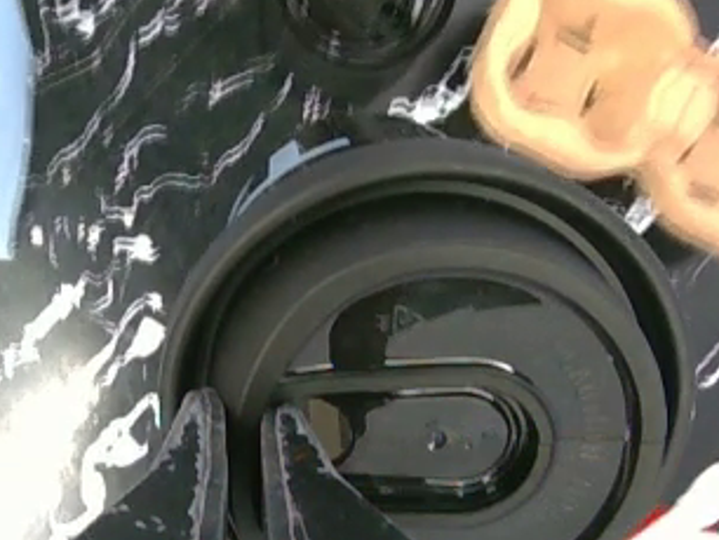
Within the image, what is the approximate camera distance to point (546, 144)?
1.587ft

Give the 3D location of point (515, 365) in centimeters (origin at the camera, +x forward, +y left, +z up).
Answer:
(14.9, -2.4, -1.5)

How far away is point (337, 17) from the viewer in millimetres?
463

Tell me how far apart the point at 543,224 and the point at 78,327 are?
38.3 cm

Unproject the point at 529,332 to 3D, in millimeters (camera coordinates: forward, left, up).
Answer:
(147, -26, -10)

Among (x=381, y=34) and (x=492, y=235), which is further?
(x=381, y=34)

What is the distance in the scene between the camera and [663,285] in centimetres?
15.4

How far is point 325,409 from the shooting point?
0.149m

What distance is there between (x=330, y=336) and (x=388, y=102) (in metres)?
0.402

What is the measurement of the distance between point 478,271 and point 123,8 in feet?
1.342

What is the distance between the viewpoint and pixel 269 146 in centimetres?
51.4

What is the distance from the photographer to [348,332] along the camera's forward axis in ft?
0.476

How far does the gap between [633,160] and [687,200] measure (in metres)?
0.041

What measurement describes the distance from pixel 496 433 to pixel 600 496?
0.064 feet

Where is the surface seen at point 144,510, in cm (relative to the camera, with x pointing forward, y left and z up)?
(9.2, 2.2, -2.5)

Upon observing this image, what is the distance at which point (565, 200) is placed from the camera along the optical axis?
147 mm

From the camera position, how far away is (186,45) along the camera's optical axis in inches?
19.81

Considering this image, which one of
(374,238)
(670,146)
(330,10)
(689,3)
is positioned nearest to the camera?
(374,238)

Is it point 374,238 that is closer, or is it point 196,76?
point 374,238

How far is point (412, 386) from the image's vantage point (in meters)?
0.148

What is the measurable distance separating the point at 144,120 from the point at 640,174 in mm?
270

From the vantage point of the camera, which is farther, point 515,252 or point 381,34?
point 381,34

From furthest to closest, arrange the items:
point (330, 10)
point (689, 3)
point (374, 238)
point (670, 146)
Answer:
point (689, 3) > point (670, 146) > point (330, 10) > point (374, 238)
